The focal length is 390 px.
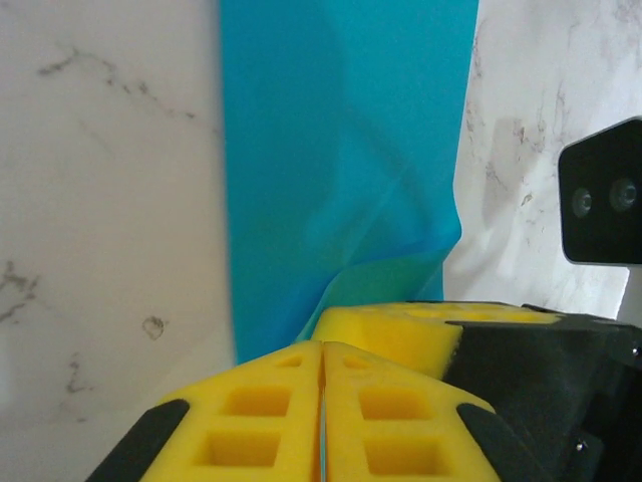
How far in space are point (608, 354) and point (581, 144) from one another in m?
0.074

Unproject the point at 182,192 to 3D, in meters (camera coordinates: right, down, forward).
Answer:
(-0.026, -0.009, 0.075)

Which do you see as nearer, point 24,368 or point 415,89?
point 24,368

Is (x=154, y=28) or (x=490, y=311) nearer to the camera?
(x=154, y=28)

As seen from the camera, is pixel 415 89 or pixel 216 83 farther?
pixel 415 89

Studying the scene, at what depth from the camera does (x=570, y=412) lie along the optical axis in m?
0.085

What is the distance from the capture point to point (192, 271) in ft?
0.264

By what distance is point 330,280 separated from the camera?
11.1cm

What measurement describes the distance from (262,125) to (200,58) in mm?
18

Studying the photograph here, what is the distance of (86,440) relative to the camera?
0.074 metres

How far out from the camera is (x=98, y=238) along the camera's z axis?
0.066 metres

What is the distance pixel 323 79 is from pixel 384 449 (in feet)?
0.253

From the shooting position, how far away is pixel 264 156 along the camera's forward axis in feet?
0.282

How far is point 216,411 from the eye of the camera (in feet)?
0.201

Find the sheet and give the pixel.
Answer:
(341, 152)

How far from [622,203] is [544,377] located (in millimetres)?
65

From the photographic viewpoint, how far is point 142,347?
3.03 inches

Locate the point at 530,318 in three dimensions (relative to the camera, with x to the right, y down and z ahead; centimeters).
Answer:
(5.3, 2.0, 9.9)
